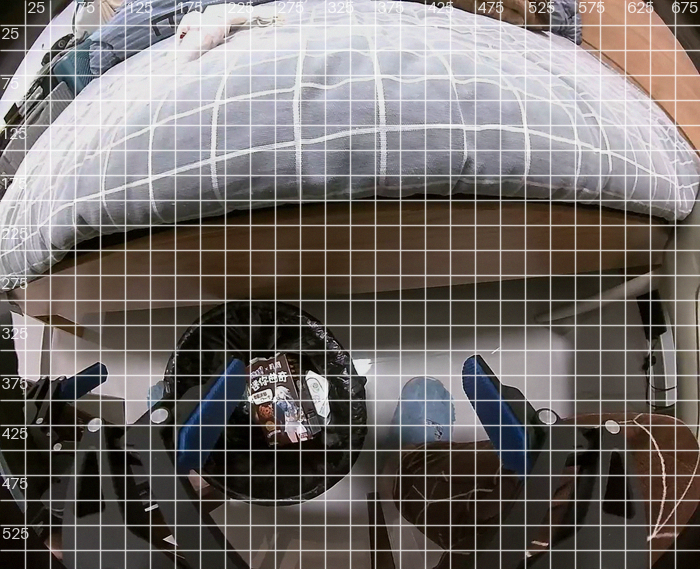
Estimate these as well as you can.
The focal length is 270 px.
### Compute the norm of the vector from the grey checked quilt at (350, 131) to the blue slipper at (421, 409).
19.2 in

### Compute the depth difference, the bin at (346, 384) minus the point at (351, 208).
3.8 in

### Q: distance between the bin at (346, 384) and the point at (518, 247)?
9.8 in

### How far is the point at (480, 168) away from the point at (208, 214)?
6.8 in

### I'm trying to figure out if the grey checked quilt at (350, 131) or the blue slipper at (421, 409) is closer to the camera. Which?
the grey checked quilt

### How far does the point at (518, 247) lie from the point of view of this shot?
10.2 in

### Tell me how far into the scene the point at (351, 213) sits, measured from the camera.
7.7 in

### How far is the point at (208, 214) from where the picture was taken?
6.0 in

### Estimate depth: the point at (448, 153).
5.3 in

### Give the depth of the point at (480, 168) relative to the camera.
5.5 in

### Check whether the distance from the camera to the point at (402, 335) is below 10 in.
no

